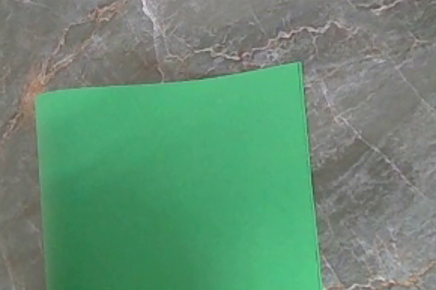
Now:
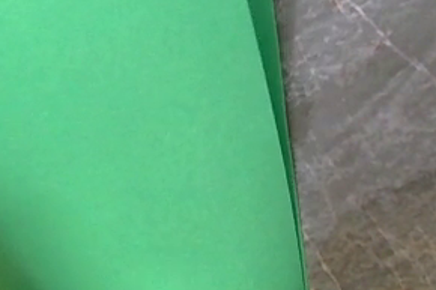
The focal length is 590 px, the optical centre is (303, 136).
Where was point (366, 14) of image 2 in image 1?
[348, 122]
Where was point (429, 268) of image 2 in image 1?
[384, 258]
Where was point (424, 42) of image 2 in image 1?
[378, 136]
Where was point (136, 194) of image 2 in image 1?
[216, 227]
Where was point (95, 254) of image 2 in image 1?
[187, 268]
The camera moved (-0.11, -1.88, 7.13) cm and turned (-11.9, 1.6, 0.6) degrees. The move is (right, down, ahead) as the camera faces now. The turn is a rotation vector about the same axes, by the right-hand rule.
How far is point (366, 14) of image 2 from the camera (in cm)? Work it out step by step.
Match in image 1: (348, 122)
Lens distortion: small
Corrected for the turn = (348, 122) rotated by (11.9, -1.6, -0.6) degrees = (332, -3)
Disparity in x = 332 - 366 = -34 px
Pixels from centre = 332 - 303 = 29 px
Depth = (focal length × move right - pixels from centre × move ahead) / disparity = (590 × (-0.11) - 29 × 7.13) / (-34) = (-64.9 - 206.77) / (-34) = -271.67 / (-34) = 8.0 cm
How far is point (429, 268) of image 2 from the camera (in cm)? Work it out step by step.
Match in image 1: (384, 258)
Lens distortion: small
Corrected for the turn = (384, 258) rotated by (11.9, -1.6, -0.6) degrees = (366, 133)
Disparity in y = 133 - 268 = -135 px
Pixels from centre = 133 - 136 = -3 px
Depth = (focal length × move down - pixels from centre × move ahead) / disparity = (590 × (-1.88) - (-3) × 7.13) / (-135) = (-1109.2 - (-21.39)) / (-135) = -1087.81 / (-135) = 8.1 cm
